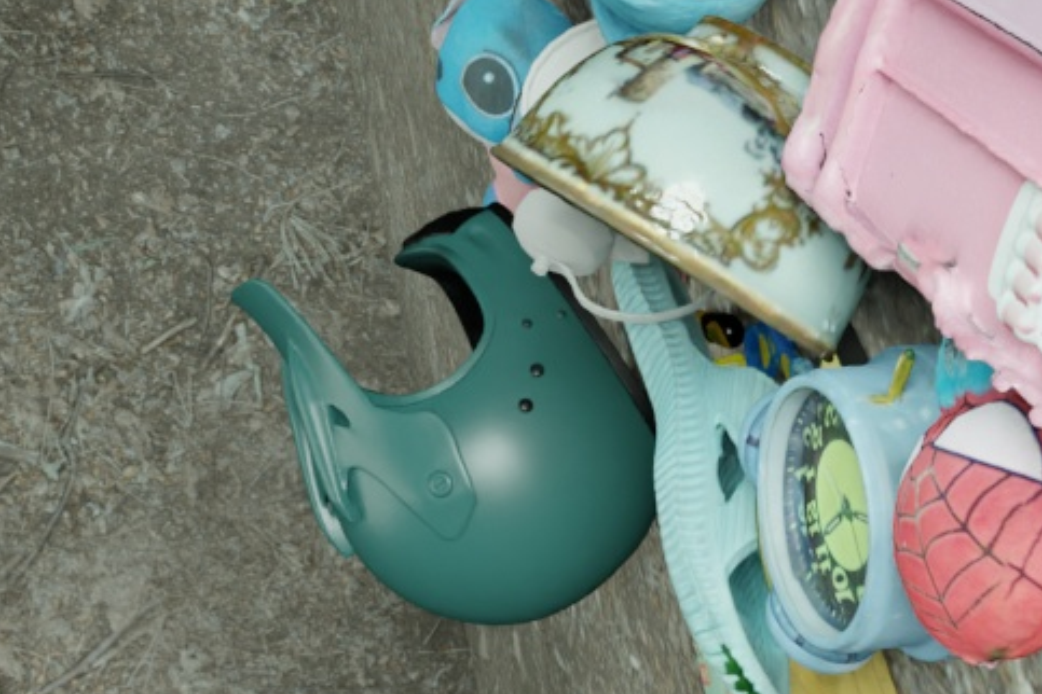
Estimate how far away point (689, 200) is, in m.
0.733
